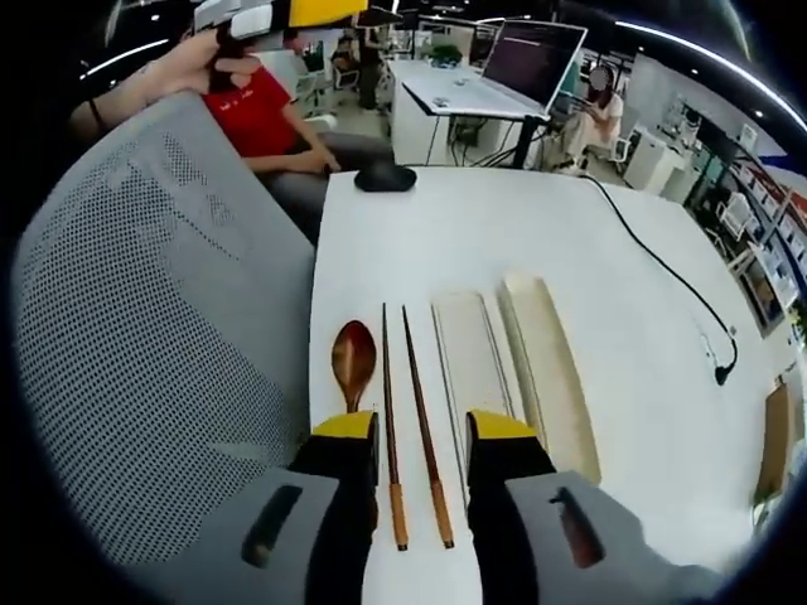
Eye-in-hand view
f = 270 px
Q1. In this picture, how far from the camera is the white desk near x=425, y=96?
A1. Somewhere near 45.7 centimeters.

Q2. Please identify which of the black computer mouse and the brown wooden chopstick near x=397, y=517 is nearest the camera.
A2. The brown wooden chopstick is closer to the camera.

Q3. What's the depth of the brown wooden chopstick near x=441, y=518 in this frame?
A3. Roughly 15.6 centimeters.

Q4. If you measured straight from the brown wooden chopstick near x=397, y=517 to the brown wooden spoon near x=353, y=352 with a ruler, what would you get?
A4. That's roughly 14.9 centimeters.

